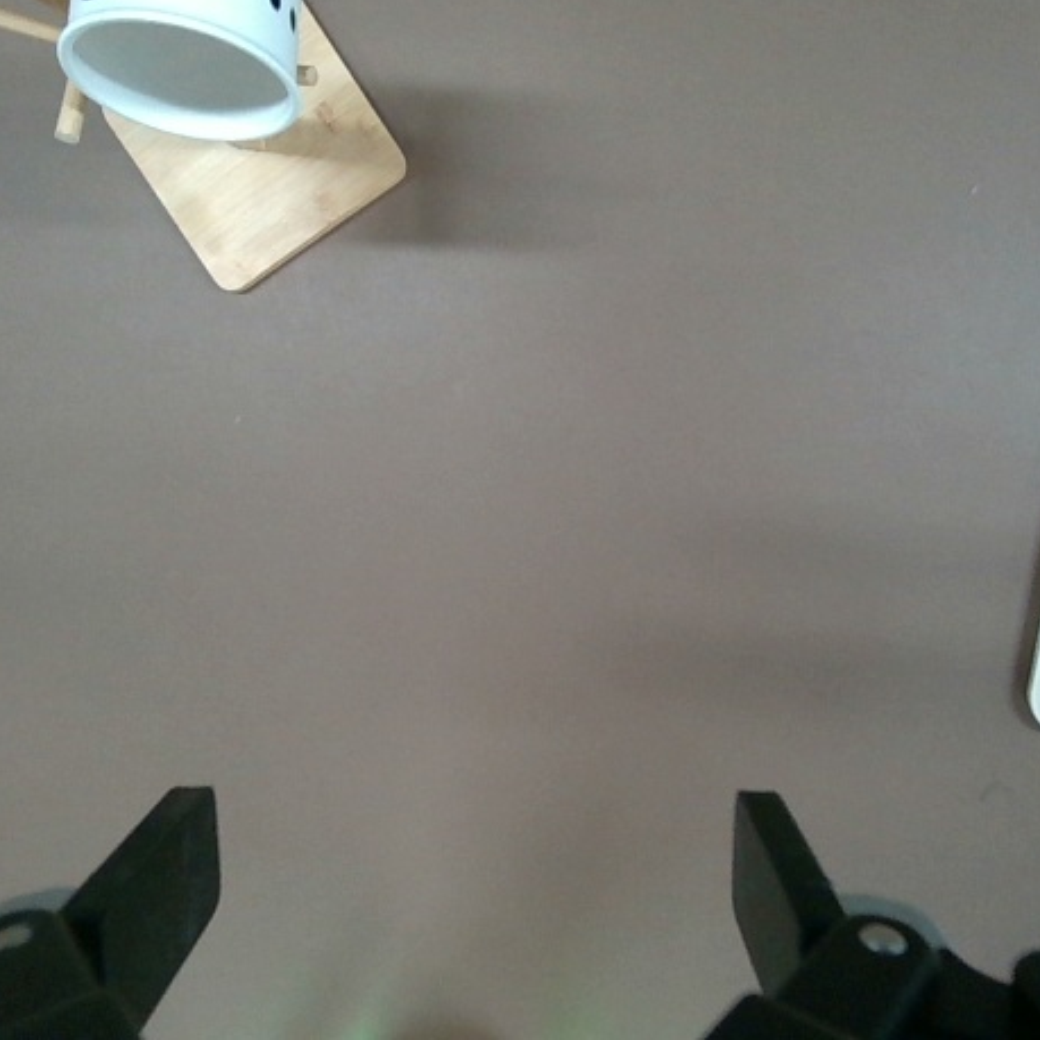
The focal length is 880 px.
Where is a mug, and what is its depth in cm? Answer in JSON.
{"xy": [152, 53], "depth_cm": 36.3}
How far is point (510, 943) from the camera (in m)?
0.686
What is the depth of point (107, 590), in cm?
66.1
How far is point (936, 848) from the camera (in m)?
0.665
